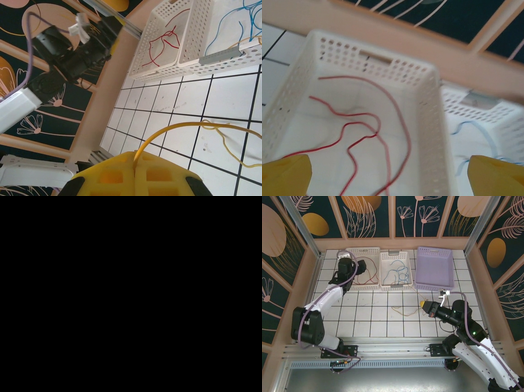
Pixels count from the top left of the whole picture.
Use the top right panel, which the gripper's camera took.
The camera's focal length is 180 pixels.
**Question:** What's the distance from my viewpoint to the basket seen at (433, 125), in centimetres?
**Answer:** I'd estimate 31.9 centimetres.

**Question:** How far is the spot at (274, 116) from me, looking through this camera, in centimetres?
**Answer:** Its depth is about 23.3 centimetres.

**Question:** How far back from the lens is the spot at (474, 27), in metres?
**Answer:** The spot at (474, 27) sits about 0.379 metres away.

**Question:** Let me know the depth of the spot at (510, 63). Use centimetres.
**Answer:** Maybe 44.7 centimetres.

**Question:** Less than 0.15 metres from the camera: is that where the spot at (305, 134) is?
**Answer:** No

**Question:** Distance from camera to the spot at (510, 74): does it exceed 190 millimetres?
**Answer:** Yes

